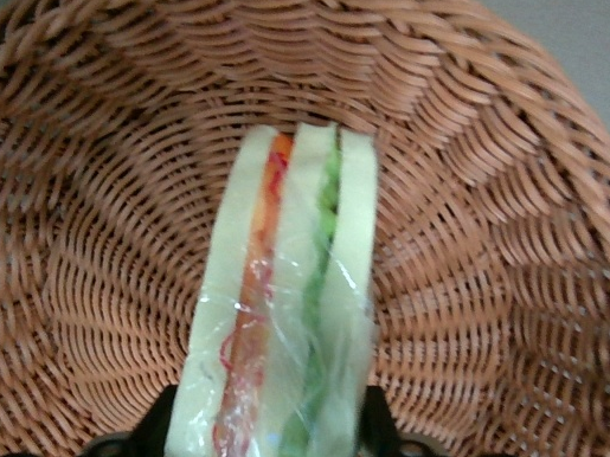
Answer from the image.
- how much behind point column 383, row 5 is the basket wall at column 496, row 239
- The basket wall at column 496, row 239 is farther by 2.1 inches.
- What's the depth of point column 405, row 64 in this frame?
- Approximately 5.7 inches.
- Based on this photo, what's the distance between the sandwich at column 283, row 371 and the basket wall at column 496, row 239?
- Roughly 4.1 inches.
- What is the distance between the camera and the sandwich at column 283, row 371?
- I'd say 5.1 inches.
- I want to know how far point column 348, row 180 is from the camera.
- Maybe 6.0 inches.
